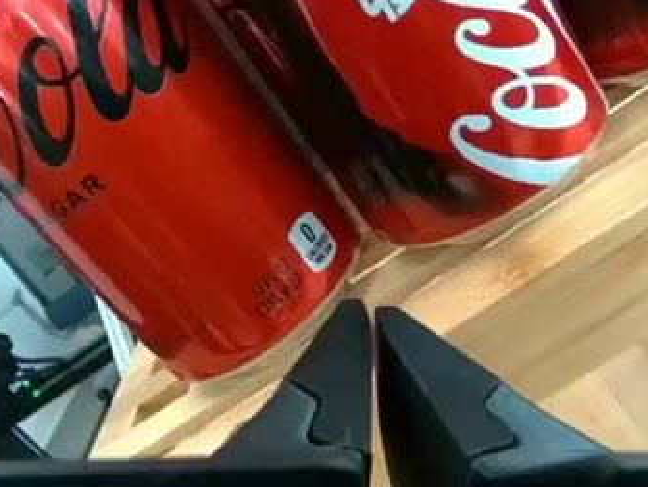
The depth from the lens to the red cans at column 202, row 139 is 13.3 cm.
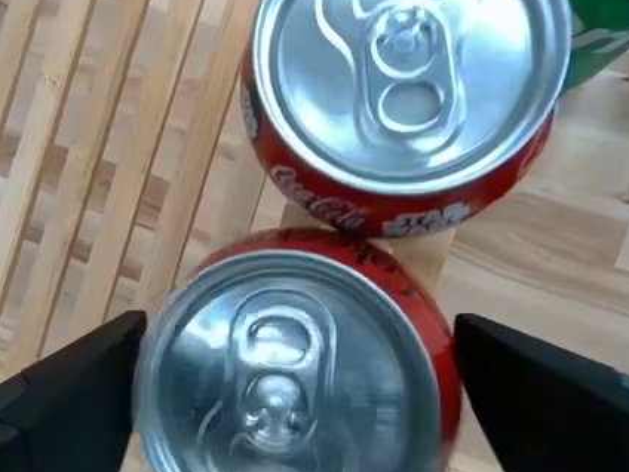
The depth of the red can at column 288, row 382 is 8.6 cm.
